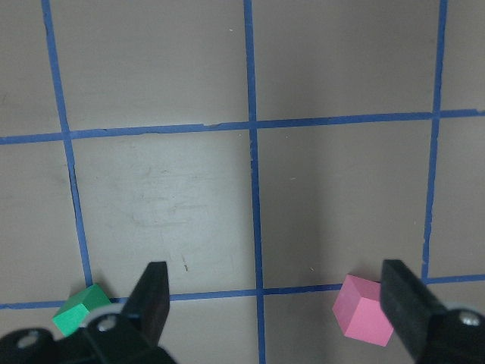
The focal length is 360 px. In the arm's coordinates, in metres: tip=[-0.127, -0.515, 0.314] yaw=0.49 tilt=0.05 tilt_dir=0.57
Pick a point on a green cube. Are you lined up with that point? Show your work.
Green cube: pixel (68, 318)
Going straight down, the gripper lands at: (250, 162)
Error right in the picture ~ -0.239 m
Error up in the picture ~ -0.191 m
Picture right, in the arm's axes = (cos(yaw), sin(yaw)) = (cos(0.49), sin(0.49)) = (0.882, 0.471)
Picture up, in the arm's axes = (-sin(yaw), cos(yaw)) = (-0.471, 0.882)
Move = error right * picture right + error up * picture up = -0.239 * (0.882, 0.471) + (-0.191) * (-0.471, 0.882) = (-0.121, -0.281) m
Goal = tip + move = (-0.127, -0.515) + (-0.121, -0.281) = (-0.248, -0.796) m
Length of the move = sqrt((-0.121)**2 + (-0.281)**2) = 0.306 m
Lined up (within 0.02 m)? 0.306 >= 0.02, so no
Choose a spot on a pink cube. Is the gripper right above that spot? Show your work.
Pink cube: pixel (361, 318)
Going straight down, the gripper lands at: (250, 162)
Error right in the picture ~ 0.138 m
Error up in the picture ~ -0.197 m
Picture right, in the arm's axes = (cos(yaw), sin(yaw)) = (cos(0.49), sin(0.49)) = (0.882, 0.471)
Picture up, in the arm's axes = (-sin(yaw), cos(yaw)) = (-0.471, 0.882)
Move = error right * picture right + error up * picture up = 0.138 * (0.882, 0.471) + (-0.197) * (-0.471, 0.882) = (0.215, -0.109) m
Goal = tip + move = (-0.127, -0.515) + (0.215, -0.109) = (0.088, -0.624) m
Length of the move = sqrt(0.215**2 + (-0.109)**2) = 0.241 m
Lined up (within 0.02 m)? 0.241 >= 0.02, so no
